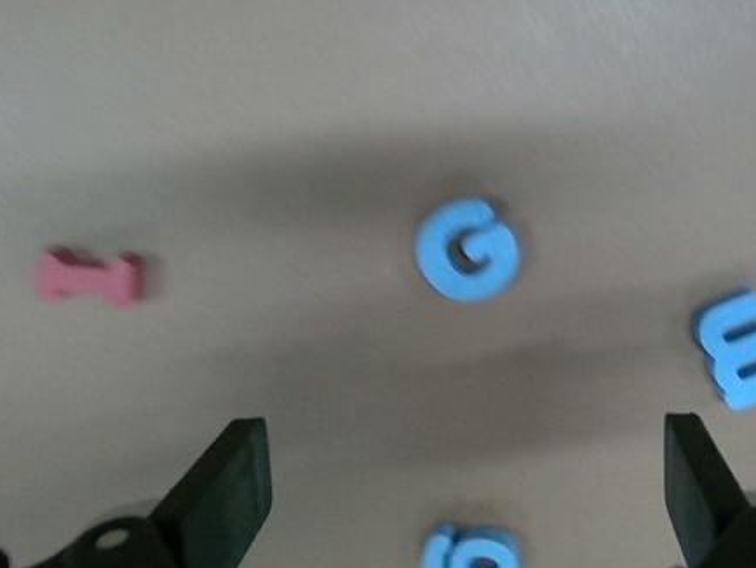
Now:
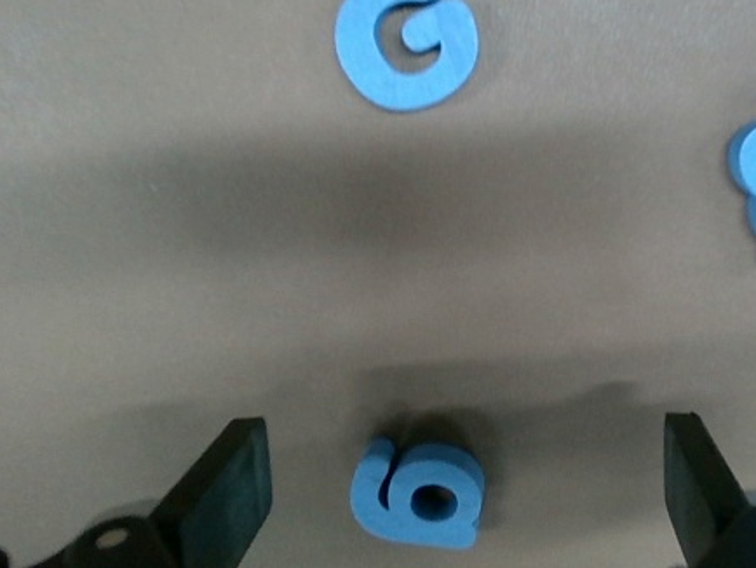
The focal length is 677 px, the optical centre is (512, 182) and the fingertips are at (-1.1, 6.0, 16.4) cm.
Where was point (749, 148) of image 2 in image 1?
[707, 323]
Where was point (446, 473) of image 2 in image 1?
[491, 547]
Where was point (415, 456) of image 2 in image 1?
[469, 535]
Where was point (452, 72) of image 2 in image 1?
[499, 277]
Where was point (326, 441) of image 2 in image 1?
[404, 525]
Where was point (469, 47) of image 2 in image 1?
[512, 261]
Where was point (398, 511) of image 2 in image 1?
out of view
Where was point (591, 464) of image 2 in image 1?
[598, 538]
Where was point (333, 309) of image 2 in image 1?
[409, 431]
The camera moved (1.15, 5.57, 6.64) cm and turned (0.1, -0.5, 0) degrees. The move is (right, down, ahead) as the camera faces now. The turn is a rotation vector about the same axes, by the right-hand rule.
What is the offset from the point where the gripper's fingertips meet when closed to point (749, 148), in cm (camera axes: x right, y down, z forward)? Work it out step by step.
Match in image 1: (707, 323)
Lens distortion: small
Without the rotation = (707, 323) rotated by (-0.1, 0.5, 0) degrees = (713, 325)
Disparity in y = 325 - 148 = 177 px
Pixels from centre = 325 - 182 = 143 px
Depth = (focal length * move down - pixels from centre * move ahead) / disparity = (677 * 5.57 - 143 * 6.64) / 177 = (3770.89 - 949.52) / 177 = 2821.37 / 177 = 15.9 cm
Right of the camera = (x - centre x) * depth / focal length = (749 - 512) * 15.9 / 677 = 5.6 cm
Down from the camera = (y - centre y) * depth / focal length = (148 - 182) * 15.9 / 677 = -0.8 cm
From the fingertips = (right, down, depth) - fingertips = (5.6, -0.8, 15.9) - (-1.1, 6.0, 16.4) = (6.7, -6.8, -0.5) cm
If I closed now, would that point be between the fingertips? no
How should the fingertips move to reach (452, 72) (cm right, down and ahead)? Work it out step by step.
Match in image 1: (499, 277)
Lens distortion: small
Without the rotation = (499, 277) rotated by (-0.1, 0.5, 0) degrees = (505, 278)
Disparity in y = 278 - 72 = 206 px
Pixels from centre = 278 - 182 = 96 px
Depth = (focal length * move down - pixels from centre * move ahead) / disparity = (677 * 5.57 - 96 * 6.64) / 206 = (3770.89 - 637.44) / 206 = 3133.45 / 206 = 15.2 cm
Right of the camera = (x - centre x) * depth / focal length = (452 - 512) * 15.2 / 677 = -1.3 cm
Down from the camera = (y - centre y) * depth / focal length = (72 - 182) * 15.2 / 677 = -2.5 cm
From the fingertips = (right, down, depth) - fingertips = (-1.3, -2.5, 15.2) - (-1.1, 6.0, 16.4) = (-0.2, -8.5, -1.2) cm
If I closed now, would that point be between the fingertips? no
